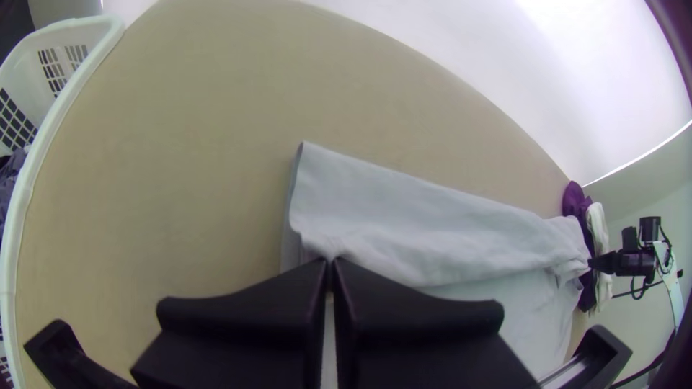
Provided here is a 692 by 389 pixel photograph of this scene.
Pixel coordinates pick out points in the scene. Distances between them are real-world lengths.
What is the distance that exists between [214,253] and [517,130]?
0.557m

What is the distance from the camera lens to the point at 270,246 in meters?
0.167

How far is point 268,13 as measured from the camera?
24.5 centimetres

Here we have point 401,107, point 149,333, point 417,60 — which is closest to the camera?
point 149,333

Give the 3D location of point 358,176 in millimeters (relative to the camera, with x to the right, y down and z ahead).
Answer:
(23, -18, 193)

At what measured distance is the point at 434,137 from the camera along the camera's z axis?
26.5 cm

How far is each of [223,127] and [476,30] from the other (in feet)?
1.646

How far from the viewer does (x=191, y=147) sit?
0.547 ft

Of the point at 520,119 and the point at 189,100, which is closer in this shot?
the point at 189,100

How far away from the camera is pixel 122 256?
0.125 metres

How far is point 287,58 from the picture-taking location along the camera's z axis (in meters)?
0.228

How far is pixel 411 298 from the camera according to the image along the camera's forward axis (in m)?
0.055

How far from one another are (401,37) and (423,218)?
1.350ft

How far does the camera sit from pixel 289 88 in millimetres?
215

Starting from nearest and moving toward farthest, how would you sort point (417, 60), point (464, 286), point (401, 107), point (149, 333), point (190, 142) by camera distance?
point (149, 333) < point (190, 142) < point (464, 286) < point (401, 107) < point (417, 60)

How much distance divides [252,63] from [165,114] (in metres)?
0.098

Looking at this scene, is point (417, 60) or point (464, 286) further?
point (417, 60)

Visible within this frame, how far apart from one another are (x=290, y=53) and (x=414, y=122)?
0.515 feet

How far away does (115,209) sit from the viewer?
0.131 metres

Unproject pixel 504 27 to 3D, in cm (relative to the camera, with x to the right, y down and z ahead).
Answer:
(35.5, -34.7, 31.2)

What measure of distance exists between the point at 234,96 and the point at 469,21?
0.463m

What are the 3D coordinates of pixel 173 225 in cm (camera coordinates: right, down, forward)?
(-10.7, 1.8, 14.6)

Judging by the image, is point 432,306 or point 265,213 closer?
point 432,306
